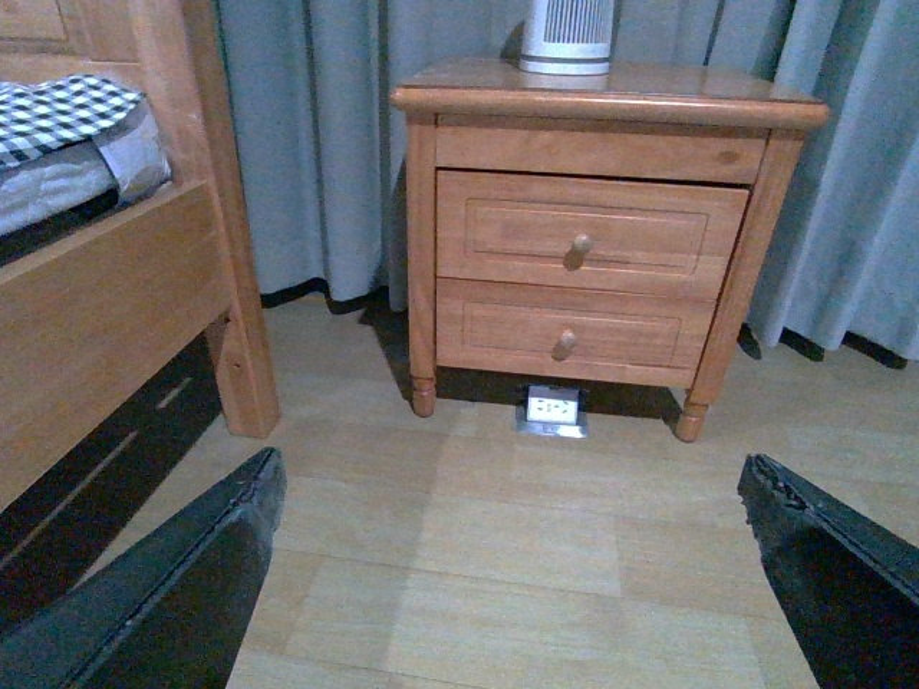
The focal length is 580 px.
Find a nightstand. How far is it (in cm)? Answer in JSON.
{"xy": [592, 214], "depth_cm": 69.7}
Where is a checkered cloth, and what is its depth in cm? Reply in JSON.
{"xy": [49, 115], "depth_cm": 51.4}
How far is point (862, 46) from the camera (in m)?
0.799
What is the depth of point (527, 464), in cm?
84.2
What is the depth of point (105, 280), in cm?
50.5
